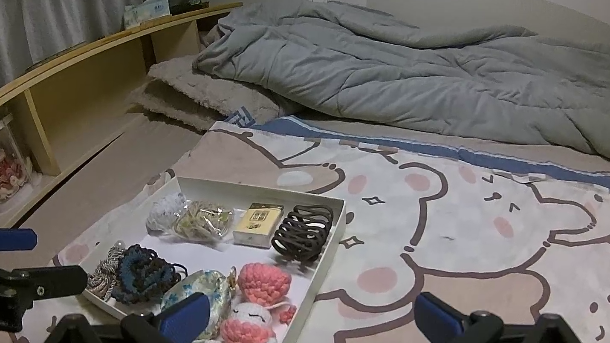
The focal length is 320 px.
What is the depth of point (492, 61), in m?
0.771
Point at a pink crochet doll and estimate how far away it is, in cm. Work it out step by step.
Location: (264, 285)
Edge pixels: (239, 275), (287, 292)
Span in pixels = sqrt((287 - 239)**2 + (292 - 275)**2) = 51 px
Real span ~ 5.5 cm
Depth = focal length * real span / span in pixels = 320 * 5.5 / 51 = 34.5 cm
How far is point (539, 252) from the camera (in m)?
0.384
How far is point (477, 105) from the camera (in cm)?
67.4
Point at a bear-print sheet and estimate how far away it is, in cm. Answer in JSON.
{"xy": [512, 246], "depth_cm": 40.3}
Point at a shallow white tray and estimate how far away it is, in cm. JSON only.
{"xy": [195, 256], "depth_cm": 43.5}
